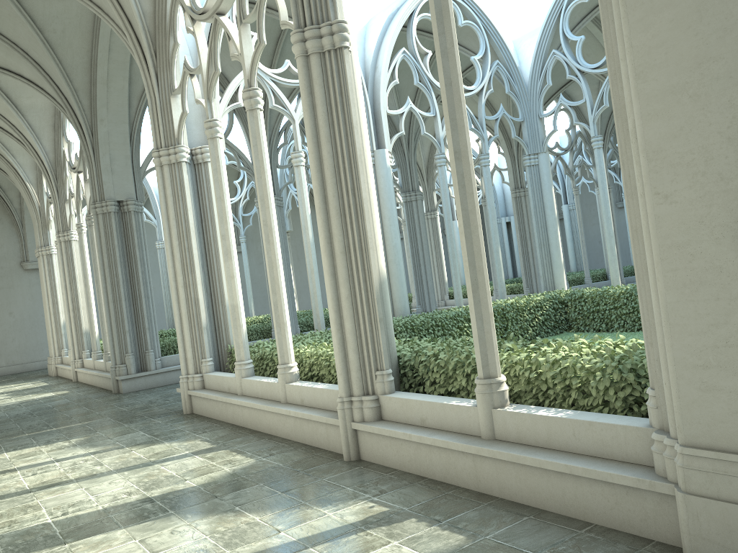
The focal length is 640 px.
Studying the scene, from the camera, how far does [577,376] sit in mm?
4871

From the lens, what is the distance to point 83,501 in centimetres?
575

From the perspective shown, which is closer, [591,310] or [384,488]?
[384,488]

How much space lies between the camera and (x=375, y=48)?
12.4 metres

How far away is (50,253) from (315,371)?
15657mm

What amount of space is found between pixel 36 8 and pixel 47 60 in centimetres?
123

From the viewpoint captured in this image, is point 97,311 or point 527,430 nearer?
point 527,430

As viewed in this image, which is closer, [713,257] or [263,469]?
[713,257]

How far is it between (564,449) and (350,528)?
4.96 ft

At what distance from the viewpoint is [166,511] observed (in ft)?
16.9

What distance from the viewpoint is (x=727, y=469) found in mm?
3057

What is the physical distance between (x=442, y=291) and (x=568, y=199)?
9068 millimetres

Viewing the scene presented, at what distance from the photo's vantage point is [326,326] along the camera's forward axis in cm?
1707

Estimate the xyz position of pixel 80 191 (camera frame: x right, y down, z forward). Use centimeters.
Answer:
(-716, -210, 1586)

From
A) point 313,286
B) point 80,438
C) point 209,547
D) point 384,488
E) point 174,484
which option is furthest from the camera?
point 313,286

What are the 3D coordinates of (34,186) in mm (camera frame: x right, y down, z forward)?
(-10453, -2802, 19957)

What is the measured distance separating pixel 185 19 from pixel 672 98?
24.9 feet

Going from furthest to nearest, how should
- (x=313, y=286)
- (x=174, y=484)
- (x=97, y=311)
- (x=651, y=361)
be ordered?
1. (x=97, y=311)
2. (x=313, y=286)
3. (x=174, y=484)
4. (x=651, y=361)

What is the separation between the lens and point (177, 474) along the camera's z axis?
627 cm

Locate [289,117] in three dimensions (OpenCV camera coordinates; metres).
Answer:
(-1.39, -2.78, 11.12)

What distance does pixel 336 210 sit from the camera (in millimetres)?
5961

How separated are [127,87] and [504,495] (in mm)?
12167

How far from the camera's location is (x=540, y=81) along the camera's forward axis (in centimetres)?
1435
